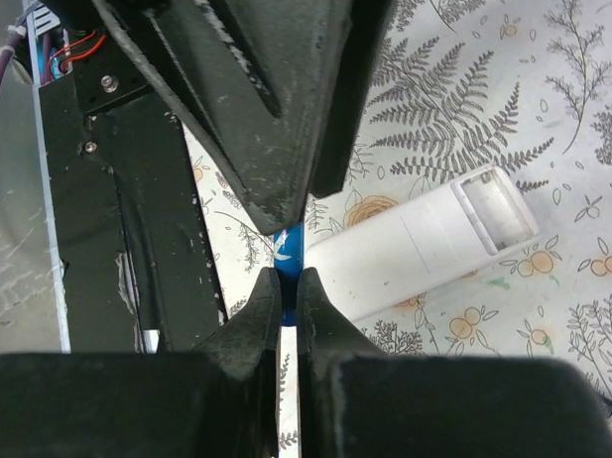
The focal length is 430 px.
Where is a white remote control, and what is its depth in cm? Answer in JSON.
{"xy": [418, 244], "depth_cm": 25.1}
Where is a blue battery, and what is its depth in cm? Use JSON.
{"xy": [289, 253], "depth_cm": 14.0}
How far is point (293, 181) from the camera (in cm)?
12.0
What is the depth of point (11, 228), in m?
0.351
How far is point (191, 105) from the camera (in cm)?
11.8
